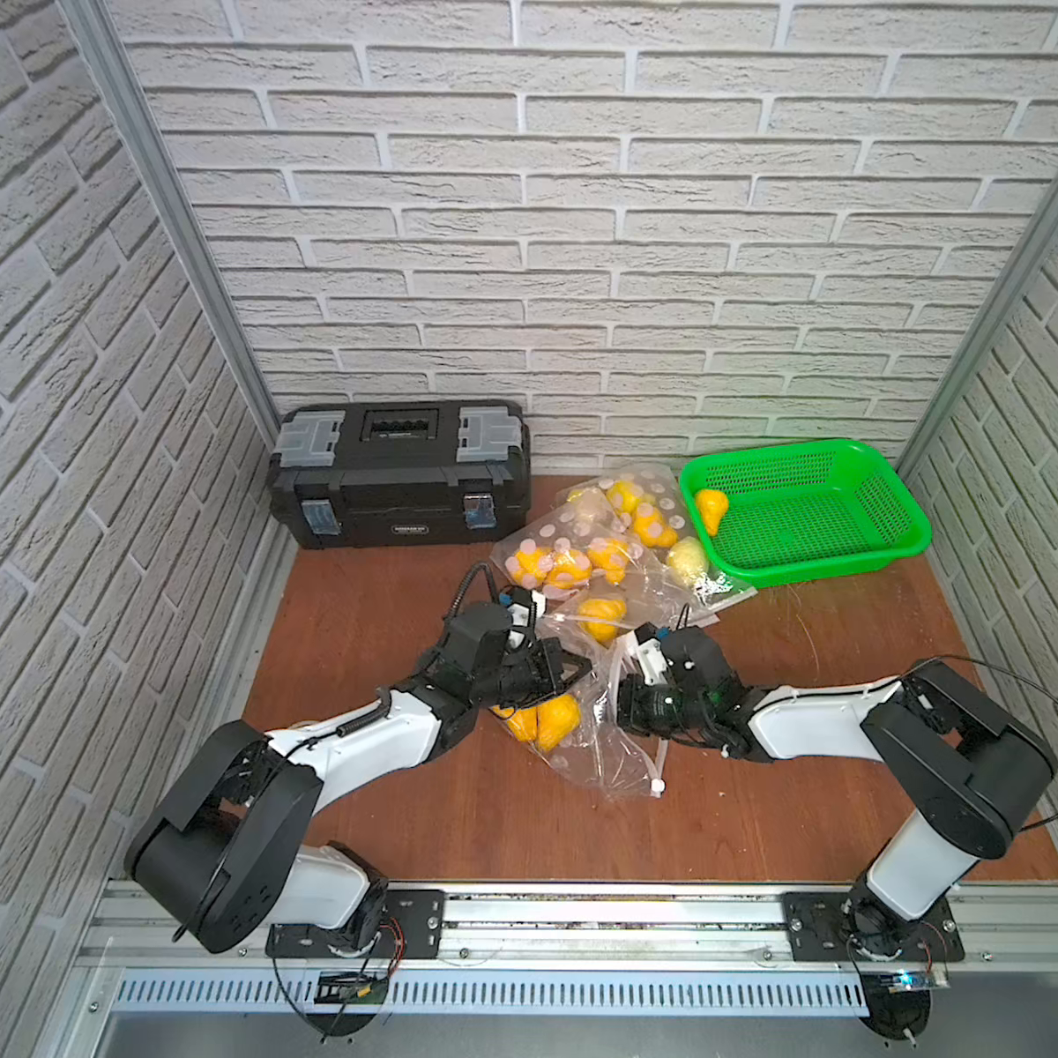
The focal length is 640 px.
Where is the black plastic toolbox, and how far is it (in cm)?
(402, 473), 98.4 cm
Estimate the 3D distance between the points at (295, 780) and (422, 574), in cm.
64.4
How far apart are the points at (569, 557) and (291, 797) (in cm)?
60.0
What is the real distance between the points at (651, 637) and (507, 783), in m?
0.278
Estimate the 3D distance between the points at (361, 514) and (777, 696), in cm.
67.4
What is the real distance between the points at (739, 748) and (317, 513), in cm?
71.1
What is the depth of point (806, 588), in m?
1.073
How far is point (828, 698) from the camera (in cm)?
60.1
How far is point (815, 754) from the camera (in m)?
0.618
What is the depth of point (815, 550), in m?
1.112
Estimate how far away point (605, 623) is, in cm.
92.0
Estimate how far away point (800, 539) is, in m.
1.129
